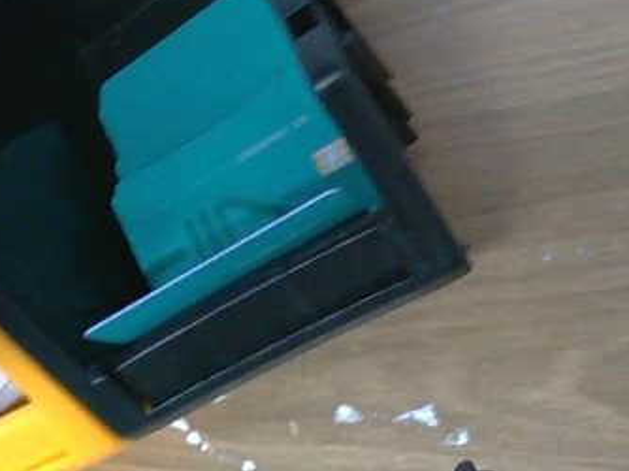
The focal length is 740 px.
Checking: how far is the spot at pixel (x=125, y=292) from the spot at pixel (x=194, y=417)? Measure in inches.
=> 1.9
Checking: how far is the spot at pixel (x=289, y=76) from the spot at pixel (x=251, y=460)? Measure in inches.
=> 4.9
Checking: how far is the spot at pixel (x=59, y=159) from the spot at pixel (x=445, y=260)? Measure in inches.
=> 5.5
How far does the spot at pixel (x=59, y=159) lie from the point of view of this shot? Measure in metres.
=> 0.254
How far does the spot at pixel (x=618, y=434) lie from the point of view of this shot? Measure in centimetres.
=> 19.5
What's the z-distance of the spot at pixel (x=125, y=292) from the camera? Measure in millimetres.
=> 248
